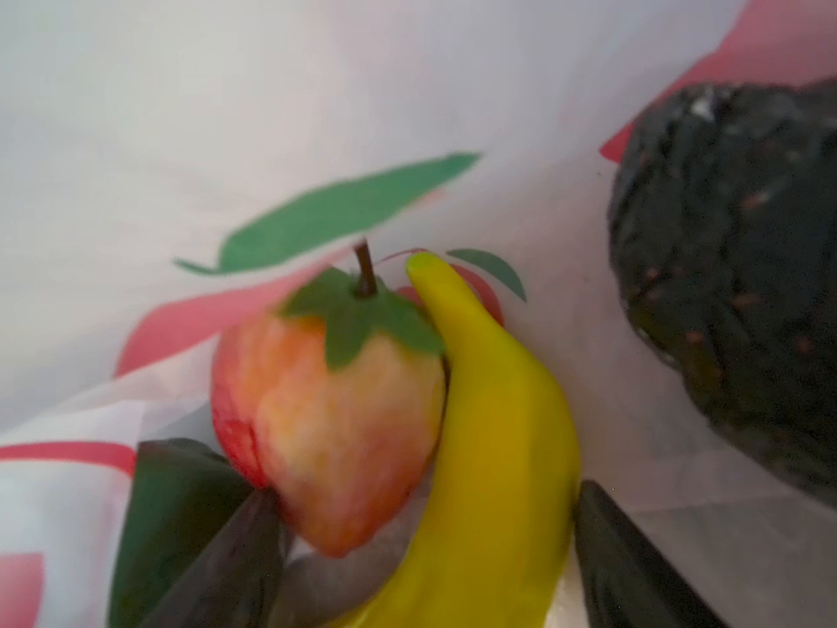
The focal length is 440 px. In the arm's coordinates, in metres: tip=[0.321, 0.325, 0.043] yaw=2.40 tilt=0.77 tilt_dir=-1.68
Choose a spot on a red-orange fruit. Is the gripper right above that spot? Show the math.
Red-orange fruit: at (327, 421)
Going straight down, the gripper lands at: (417, 500)
Offset right in the picture: about -0.012 m
Offset up in the picture: about 0.018 m
Picture right, in the arm's axes = (cos(yaw), sin(yaw)) = (cos(2.40), sin(2.40)) = (-0.737, 0.675)
Picture up, in the arm's axes = (-sin(yaw), cos(yaw)) = (-0.675, -0.737)
Move = offset right * picture right + offset up * picture up = -0.012 * (-0.737, 0.675) + 0.018 * (-0.675, -0.737) = (-0.003, -0.021) m
Target = tip + move = (0.321, 0.325) + (-0.003, -0.021) = (0.318, 0.304) m
Distance to move = sqrt((-0.003)^2 + (-0.021)^2) = 0.021 m
Lined up (within 0.02 m)? 0.021 >= 0.02, so no
